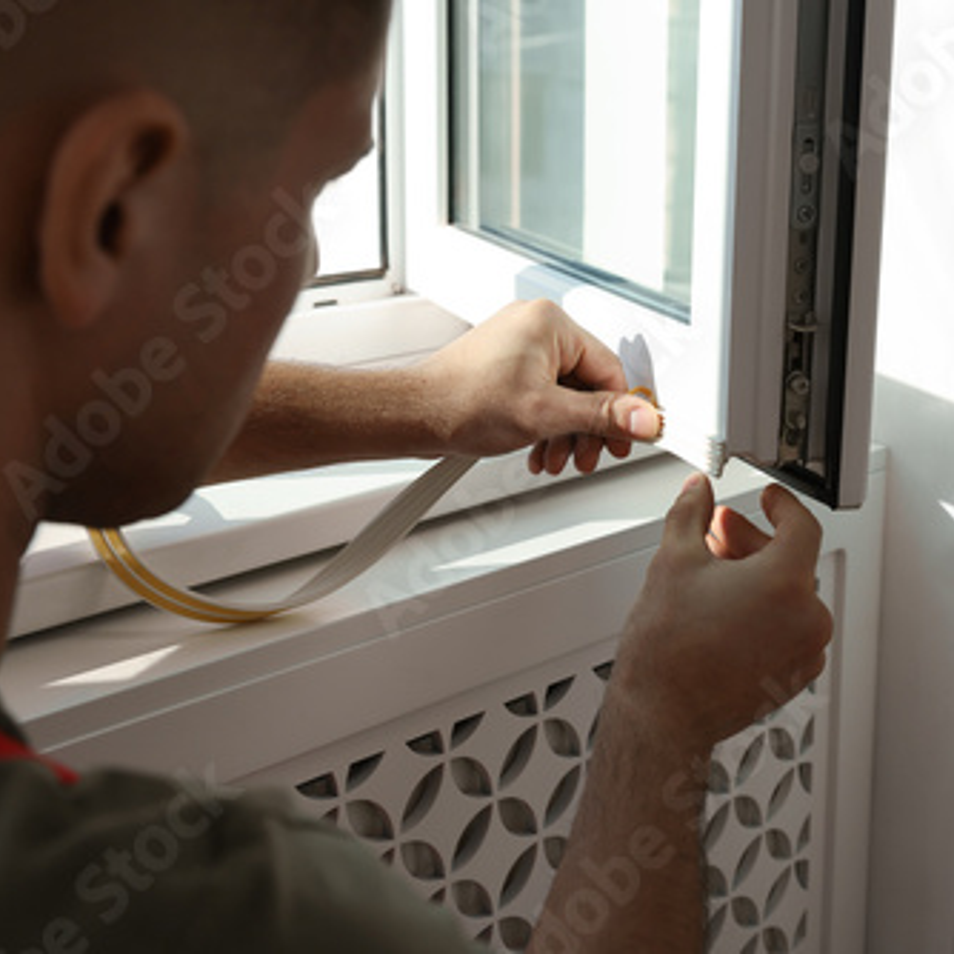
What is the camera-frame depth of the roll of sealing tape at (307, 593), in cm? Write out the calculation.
Opposite edges: (87, 538), (478, 459)
True size across the view ≈ 23.5 cm
Apparent size = √((478 − 87)² + (538 − 459)²) = 399 px
Focal length ≈ 1780 px
Depth = focal length × true size ÷ apparent size = 1780 × 23.5 ÷ 399 = 104.8 cm
